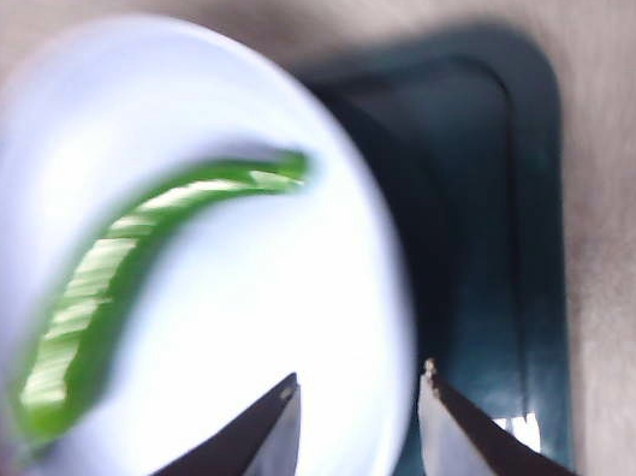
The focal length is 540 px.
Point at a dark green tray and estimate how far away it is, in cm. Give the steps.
Position in the image: (452, 112)
Edges: (412, 42), (569, 410)
Size in pixels = sqrt((569 - 412)^2 + (410 - 42)^2) = 400 px
Physical size: about 11.9 cm
Distance = focal length * physical size / size in pixels = 540 * 11.9 / 400 = 16.1 cm
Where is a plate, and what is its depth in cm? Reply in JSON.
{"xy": [268, 289], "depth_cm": 19.5}
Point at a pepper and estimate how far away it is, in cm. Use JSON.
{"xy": [59, 385], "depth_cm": 21.2}
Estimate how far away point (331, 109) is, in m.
0.181
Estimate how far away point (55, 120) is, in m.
0.207
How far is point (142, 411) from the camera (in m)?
0.228
